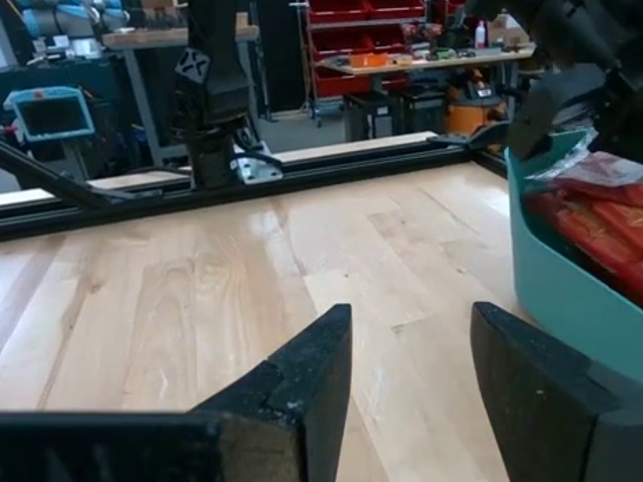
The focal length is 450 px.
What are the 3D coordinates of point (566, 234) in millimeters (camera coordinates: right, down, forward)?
(159, -4, 276)

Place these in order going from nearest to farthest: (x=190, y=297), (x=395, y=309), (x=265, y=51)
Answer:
(x=395, y=309)
(x=190, y=297)
(x=265, y=51)

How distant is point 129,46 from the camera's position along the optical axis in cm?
227.2

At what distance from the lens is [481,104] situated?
2757 millimetres

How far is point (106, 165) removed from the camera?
248.8cm

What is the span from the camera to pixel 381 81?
2.927 metres

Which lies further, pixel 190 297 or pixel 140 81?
pixel 140 81

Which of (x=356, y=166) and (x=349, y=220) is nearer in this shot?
(x=349, y=220)

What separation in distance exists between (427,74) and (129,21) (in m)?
1.805

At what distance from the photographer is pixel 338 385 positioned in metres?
0.084

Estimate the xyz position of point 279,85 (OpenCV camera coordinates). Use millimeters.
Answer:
(-384, -1456, 4253)

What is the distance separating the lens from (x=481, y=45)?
3083 millimetres

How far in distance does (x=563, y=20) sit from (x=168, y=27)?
2791 mm

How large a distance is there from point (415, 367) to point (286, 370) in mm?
236

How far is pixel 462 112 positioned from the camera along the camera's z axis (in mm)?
2767

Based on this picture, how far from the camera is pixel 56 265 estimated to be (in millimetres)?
466

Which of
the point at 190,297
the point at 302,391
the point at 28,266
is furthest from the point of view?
the point at 28,266

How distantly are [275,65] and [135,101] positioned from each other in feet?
6.515

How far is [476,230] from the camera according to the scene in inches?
17.54

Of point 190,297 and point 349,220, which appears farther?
point 349,220

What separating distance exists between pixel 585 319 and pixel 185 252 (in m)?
0.364

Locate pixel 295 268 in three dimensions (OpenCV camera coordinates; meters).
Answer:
(-0.022, 0.025, 0.418)

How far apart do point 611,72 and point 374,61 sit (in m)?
2.783
